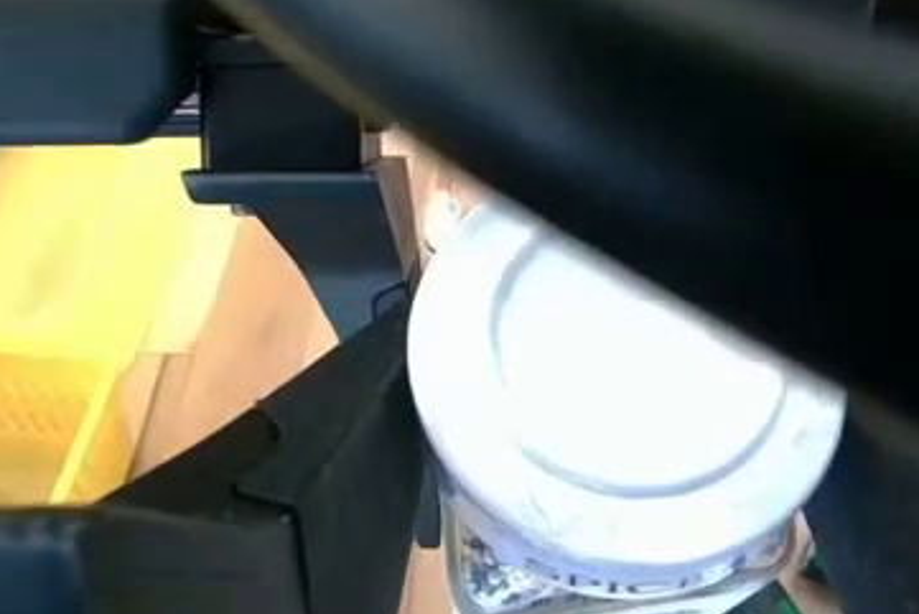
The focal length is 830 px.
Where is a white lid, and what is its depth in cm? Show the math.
Location: (632, 439)
Opposite edges: (410, 320), (778, 527)
Apparent span = sqrt((778 - 410)**2 + (527 - 320)**2) = 422 px
Actual span ~ 4.0 cm
Distance from the camera = focal length * actual span / apparent span = 830 * 4.0 / 422 = 7.9 cm
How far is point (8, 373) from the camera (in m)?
0.275
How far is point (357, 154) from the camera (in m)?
0.124
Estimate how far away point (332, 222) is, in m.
0.123
